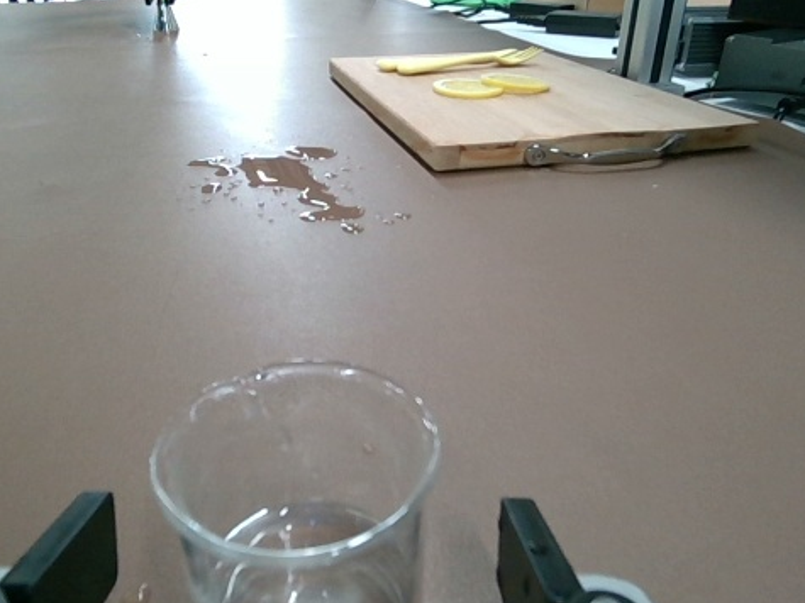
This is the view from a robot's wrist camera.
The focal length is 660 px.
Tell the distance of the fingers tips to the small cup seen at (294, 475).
I'd put it at 22 millimetres.
